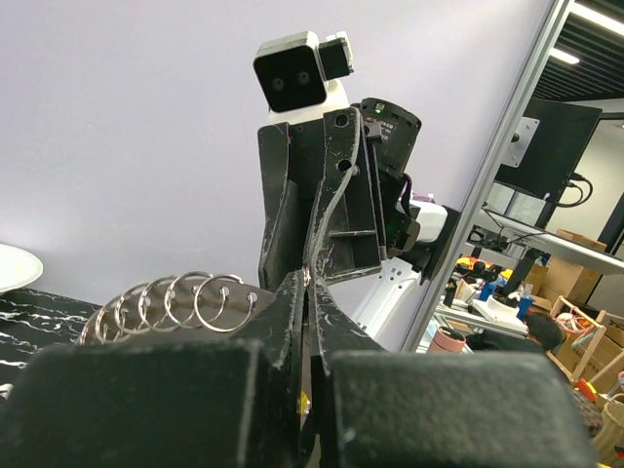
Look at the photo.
the spot at pixel (x=594, y=223) depth from viewpoint	444.9 cm
the spot at pixel (x=118, y=200) range from camera	76.0 cm
the spot at pixel (x=602, y=338) depth value	308.4 cm
farther from lens, the spot at pixel (x=95, y=307) or the spot at pixel (x=277, y=47)	the spot at pixel (x=95, y=307)
depth to the spot at pixel (x=275, y=348)	7.7 cm
the spot at pixel (x=275, y=348) / the spot at pixel (x=95, y=307) distance	79.6 cm
the spot at pixel (x=368, y=214) distance from viewpoint	23.2 cm
